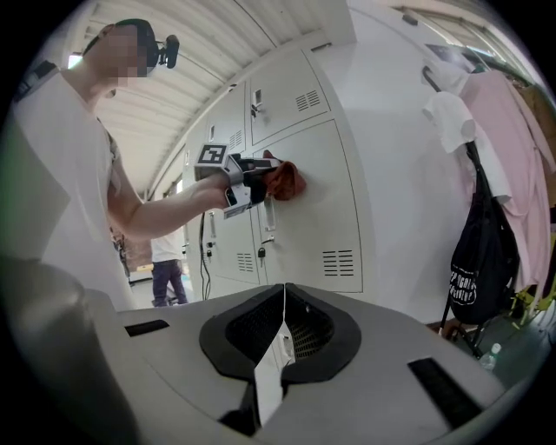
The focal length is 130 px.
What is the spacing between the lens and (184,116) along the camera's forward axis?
1.43m

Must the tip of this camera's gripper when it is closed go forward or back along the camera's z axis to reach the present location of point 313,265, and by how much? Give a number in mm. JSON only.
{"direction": "forward", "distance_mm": 197}

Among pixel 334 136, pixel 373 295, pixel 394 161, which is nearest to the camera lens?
pixel 373 295

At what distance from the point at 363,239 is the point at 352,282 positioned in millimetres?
101

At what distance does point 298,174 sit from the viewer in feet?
0.99

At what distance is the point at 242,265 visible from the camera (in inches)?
16.65

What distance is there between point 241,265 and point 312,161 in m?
0.39

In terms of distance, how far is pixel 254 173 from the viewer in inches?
11.20

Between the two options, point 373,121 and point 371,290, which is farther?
point 373,121

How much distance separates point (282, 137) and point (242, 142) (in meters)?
0.17

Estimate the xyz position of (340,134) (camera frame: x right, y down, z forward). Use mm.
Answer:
(142, -208, 266)

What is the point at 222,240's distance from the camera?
475 mm

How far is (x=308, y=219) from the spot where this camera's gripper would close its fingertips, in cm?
22.3

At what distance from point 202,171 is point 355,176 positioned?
324 mm

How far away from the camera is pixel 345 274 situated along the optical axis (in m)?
0.27

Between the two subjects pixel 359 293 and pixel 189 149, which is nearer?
pixel 359 293

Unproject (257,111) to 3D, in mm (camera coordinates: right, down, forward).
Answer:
(-85, -397, 393)

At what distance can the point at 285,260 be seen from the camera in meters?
0.34

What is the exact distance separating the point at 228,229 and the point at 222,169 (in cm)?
27.3

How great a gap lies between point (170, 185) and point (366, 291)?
166.97 inches

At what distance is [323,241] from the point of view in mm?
292

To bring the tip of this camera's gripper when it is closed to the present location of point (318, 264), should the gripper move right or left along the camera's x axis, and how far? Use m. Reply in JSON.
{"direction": "right", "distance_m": 0.096}

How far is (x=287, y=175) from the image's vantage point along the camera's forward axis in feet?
0.99

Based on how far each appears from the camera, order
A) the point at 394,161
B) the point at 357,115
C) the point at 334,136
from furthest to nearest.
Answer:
the point at 357,115, the point at 394,161, the point at 334,136

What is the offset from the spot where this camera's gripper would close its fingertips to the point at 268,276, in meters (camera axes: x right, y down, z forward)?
(-0.028, 0.112, 0.263)

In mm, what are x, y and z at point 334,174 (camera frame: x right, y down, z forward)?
(123, -106, 278)
